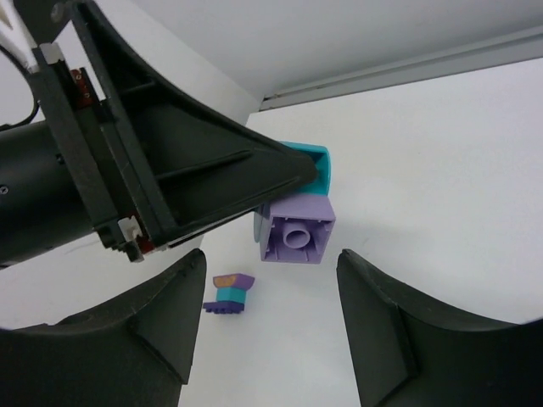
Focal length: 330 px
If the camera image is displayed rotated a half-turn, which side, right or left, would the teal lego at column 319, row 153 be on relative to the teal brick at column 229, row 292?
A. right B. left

B

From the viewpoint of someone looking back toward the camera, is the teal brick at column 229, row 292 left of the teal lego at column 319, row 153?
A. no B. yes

A

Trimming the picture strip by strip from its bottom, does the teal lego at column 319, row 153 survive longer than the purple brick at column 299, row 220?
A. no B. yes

B

